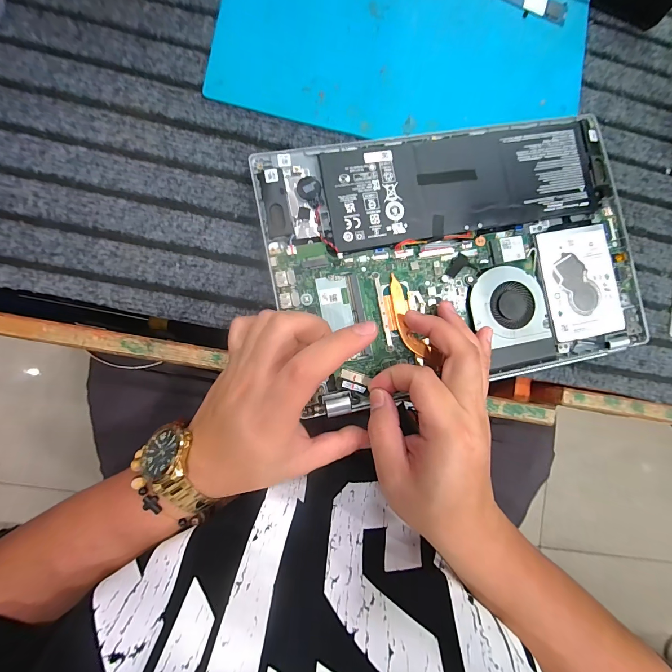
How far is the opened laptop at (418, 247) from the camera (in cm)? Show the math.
Endpoints: (272, 291), (623, 217)
Physical size ≈ 31.0 cm
Apparent size = √((623 - 272)² + (291 - 217)²) = 359 px
Focal length ≈ 330 px
Depth = focal length · physical size / apparent size = 330 · 31.0 / 359 = 28.5 cm
